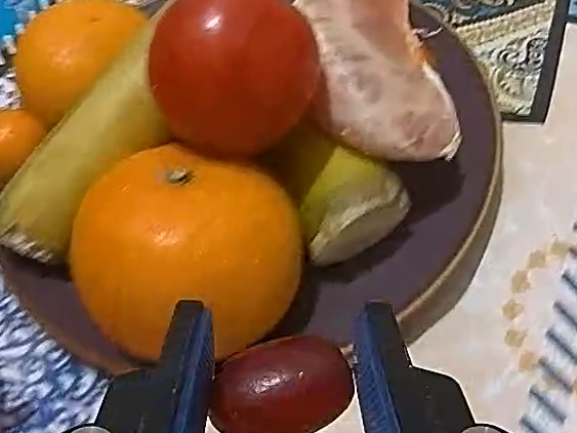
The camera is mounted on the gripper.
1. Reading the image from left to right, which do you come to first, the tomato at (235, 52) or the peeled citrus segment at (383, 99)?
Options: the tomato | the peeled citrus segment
the tomato
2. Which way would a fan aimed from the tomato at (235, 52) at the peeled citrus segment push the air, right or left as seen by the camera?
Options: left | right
right
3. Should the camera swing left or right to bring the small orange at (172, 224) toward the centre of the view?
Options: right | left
left
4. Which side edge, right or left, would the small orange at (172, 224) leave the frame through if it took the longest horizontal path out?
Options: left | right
right
